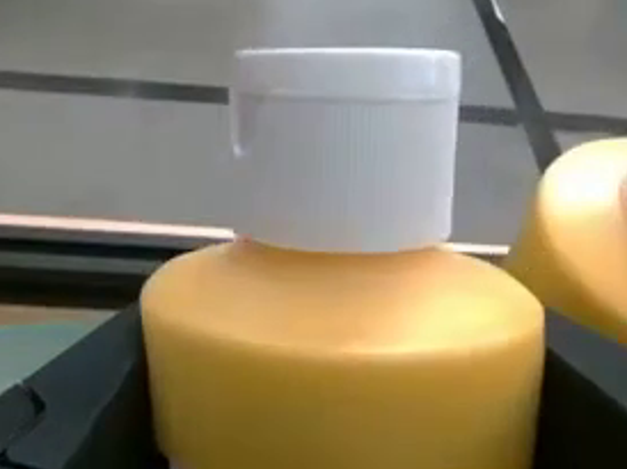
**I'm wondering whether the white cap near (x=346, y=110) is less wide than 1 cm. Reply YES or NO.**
NO

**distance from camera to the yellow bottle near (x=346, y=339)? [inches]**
2.9 in

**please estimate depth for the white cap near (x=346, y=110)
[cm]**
7.9 cm

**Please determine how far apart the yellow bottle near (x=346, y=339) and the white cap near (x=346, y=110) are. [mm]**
24 mm

